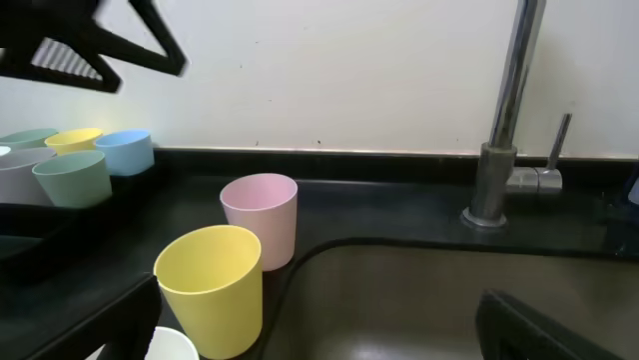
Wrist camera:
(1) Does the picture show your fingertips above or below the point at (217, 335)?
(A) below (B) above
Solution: (B)
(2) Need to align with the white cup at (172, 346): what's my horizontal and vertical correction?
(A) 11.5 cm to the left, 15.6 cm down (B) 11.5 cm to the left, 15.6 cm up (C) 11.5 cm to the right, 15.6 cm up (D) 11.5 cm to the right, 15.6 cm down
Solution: (A)
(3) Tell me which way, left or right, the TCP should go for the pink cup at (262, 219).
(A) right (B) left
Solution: (B)
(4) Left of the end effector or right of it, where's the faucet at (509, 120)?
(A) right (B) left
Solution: (A)
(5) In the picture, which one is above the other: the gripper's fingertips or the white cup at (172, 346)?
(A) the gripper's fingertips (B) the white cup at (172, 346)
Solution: (A)
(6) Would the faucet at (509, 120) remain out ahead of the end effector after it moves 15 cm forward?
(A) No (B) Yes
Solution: (B)
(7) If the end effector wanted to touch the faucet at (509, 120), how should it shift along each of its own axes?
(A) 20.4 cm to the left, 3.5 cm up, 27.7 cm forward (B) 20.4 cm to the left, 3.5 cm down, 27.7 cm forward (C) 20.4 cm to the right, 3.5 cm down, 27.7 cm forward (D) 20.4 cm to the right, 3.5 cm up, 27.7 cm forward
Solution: (C)
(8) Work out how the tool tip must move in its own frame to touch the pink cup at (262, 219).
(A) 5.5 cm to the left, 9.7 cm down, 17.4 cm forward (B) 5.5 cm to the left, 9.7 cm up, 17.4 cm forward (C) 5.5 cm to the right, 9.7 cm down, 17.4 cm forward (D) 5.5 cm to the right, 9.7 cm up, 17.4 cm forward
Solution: (A)
